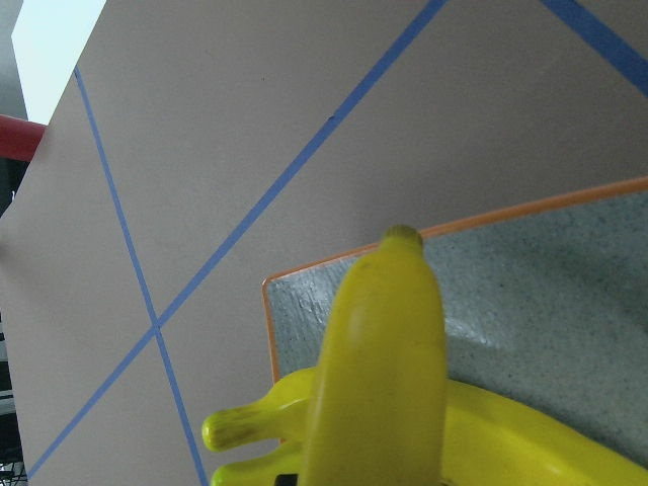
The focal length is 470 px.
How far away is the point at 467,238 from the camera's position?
19.8cm

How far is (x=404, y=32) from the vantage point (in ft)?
0.955

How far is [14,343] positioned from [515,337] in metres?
0.776

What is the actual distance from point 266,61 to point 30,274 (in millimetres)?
540

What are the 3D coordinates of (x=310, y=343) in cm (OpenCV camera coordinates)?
(-0.8, 5.4, 25.7)

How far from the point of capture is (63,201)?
2.070 feet

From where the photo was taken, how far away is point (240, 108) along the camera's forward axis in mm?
392

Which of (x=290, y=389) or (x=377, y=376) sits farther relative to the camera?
(x=290, y=389)

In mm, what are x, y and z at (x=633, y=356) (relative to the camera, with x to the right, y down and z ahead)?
(111, 40, 168)

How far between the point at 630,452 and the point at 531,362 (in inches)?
1.78

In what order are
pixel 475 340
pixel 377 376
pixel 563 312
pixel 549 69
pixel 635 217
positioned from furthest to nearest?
1. pixel 549 69
2. pixel 475 340
3. pixel 563 312
4. pixel 635 217
5. pixel 377 376

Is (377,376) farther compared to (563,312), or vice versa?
(563,312)

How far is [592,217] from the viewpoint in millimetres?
167

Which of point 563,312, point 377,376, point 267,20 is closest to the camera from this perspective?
point 377,376

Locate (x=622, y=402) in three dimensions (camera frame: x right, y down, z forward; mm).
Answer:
(110, 58, 173)

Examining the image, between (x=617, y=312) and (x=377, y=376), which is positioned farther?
(x=617, y=312)

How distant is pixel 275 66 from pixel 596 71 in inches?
9.01

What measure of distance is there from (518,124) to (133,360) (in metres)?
0.423

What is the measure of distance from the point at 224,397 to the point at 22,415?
0.487 metres

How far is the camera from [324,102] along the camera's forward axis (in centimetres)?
33.1

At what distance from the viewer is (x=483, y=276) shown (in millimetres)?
201

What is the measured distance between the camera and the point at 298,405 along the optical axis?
0.205 m

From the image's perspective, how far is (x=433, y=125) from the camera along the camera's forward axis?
0.274 metres
